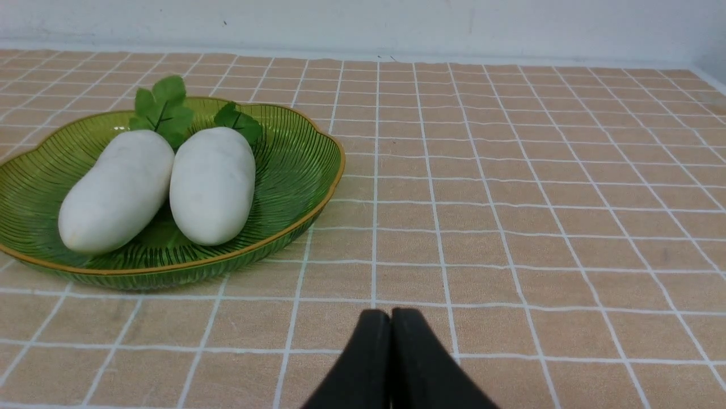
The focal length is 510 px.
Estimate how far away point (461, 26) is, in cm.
69.6
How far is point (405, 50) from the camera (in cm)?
71.8
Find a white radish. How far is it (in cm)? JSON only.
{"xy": [212, 174], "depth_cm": 35.9}
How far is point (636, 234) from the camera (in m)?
0.401
